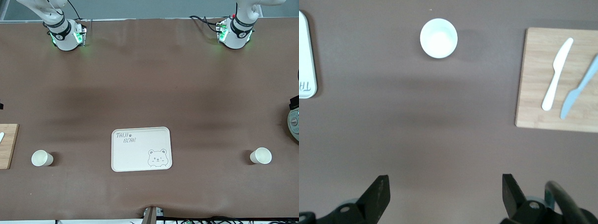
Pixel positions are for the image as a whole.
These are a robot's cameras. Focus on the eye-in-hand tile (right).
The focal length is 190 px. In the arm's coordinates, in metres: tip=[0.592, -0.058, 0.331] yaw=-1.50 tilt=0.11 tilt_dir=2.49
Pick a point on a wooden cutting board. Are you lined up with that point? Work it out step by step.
Wooden cutting board: at (568, 82)
Where the gripper would land: (462, 105)
Gap right in the picture ≈ 0.254 m
Gap up in the picture ≈ 0.057 m
Picture right, in the arm's axes = (cos(yaw), sin(yaw)) = (cos(-1.50), sin(-1.50)) = (0.071, -0.997)
Picture up, in the arm's axes = (-sin(yaw), cos(yaw)) = (0.997, 0.071)
Move = gap right × picture right + gap up × picture up = 0.254 × (0.071, -0.997) + 0.057 × (0.997, 0.071) = (0.075, -0.249) m
Goal = tip + move = (0.592, -0.058) + (0.075, -0.249) = (0.667, -0.307) m
Length of the move = √(0.075² + (-0.249)²) = 0.260 m
Lined up (within 0.02 m)? 0.260 ≥ 0.02, so no
